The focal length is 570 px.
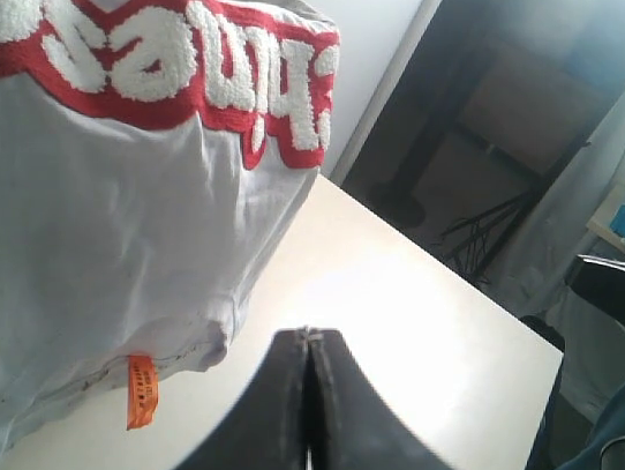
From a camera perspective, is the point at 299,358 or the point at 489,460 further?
the point at 489,460

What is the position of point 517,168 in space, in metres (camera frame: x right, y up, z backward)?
(0.873, 0.286, -2.443)

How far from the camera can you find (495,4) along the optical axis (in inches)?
86.54

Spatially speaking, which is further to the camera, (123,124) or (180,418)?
(180,418)

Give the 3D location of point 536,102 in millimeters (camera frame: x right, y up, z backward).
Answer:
(905, 536, -2308)

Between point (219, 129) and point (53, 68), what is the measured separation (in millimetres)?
86

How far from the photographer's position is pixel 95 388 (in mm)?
372

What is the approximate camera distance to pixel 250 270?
1.342 feet

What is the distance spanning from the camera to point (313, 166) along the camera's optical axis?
381 mm

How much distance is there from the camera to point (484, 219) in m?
2.581

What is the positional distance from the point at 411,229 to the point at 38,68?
2744 mm

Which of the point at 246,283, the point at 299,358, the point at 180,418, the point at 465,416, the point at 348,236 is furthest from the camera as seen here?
the point at 348,236

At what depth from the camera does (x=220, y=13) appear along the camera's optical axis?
11.14 inches

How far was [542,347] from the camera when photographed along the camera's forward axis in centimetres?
93.8

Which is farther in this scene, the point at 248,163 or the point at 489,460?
the point at 489,460

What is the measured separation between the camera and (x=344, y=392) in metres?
0.090

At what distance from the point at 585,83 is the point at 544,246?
2.146 feet

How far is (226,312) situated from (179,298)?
2.81 inches

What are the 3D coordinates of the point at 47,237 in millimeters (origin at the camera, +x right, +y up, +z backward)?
(-114, -1, -245)

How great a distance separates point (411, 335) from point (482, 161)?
6.238 feet

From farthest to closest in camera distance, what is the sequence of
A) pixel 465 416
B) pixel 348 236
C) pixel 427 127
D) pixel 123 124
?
pixel 427 127, pixel 348 236, pixel 465 416, pixel 123 124

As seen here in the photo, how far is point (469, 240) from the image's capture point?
265.7 cm

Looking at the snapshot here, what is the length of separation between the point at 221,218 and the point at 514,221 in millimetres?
2342
